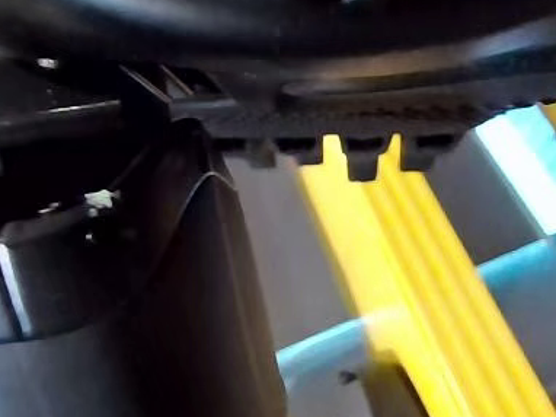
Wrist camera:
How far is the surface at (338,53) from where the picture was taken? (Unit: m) 0.046 meters.
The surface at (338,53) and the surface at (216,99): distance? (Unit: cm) 2.1 centimeters.
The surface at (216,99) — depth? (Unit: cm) 6.0 centimeters.
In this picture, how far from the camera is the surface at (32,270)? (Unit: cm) 5.0 centimeters.
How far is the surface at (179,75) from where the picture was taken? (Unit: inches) 2.3 inches.
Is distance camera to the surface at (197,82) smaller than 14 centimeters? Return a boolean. True
